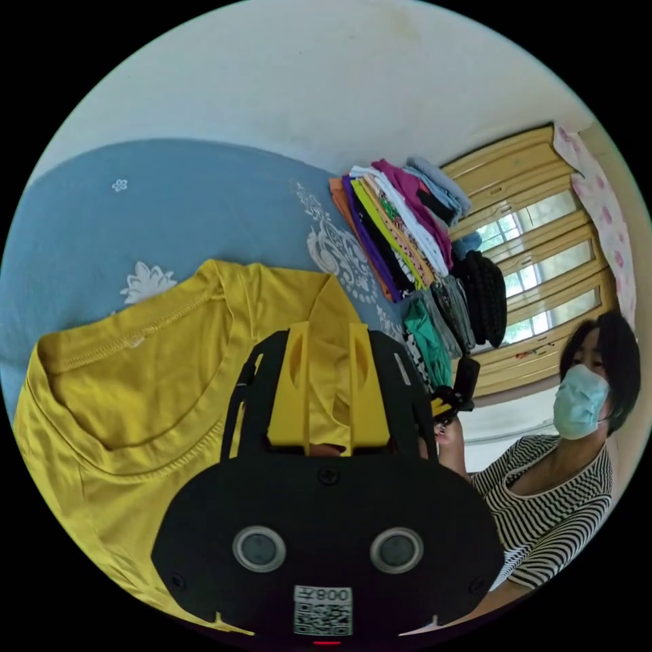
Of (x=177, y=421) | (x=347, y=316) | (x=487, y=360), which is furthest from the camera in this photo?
(x=487, y=360)

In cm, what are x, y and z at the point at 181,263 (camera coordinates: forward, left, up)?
(19.3, 18.6, 8.4)

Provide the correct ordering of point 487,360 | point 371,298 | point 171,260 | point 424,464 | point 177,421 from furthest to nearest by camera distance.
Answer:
point 487,360 > point 371,298 > point 171,260 > point 177,421 > point 424,464

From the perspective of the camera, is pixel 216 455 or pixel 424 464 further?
pixel 216 455

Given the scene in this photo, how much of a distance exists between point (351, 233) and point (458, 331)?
770 millimetres

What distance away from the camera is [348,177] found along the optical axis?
48.5 centimetres

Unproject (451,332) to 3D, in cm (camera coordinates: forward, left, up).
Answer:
(89.0, -65.8, -1.2)

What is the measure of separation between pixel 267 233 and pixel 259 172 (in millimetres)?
215

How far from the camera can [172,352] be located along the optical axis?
164mm

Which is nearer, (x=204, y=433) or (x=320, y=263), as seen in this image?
(x=204, y=433)

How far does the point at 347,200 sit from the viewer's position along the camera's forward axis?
0.54 metres

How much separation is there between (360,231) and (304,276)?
0.32 metres

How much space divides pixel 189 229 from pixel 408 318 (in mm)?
668

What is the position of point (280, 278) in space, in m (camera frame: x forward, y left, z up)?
(0.299, 0.078, 0.085)

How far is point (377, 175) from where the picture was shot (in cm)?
42.4

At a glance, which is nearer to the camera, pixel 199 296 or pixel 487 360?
pixel 199 296

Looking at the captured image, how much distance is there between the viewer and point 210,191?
244 millimetres

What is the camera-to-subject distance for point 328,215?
51.2cm

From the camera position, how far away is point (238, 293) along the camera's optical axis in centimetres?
23.7

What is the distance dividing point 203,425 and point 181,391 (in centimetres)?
4.3

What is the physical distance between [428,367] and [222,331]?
64.5cm

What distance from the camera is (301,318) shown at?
31.1cm

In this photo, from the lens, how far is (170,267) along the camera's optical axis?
0.18 metres
